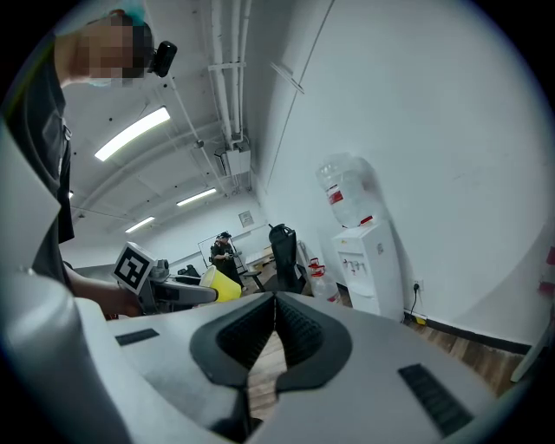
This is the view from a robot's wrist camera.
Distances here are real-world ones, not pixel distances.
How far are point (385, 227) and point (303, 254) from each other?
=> 156.7cm.
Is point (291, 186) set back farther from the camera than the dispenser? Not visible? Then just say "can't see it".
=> Yes.
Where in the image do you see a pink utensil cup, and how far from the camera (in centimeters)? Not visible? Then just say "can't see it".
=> can't see it
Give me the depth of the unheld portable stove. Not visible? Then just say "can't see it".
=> can't see it
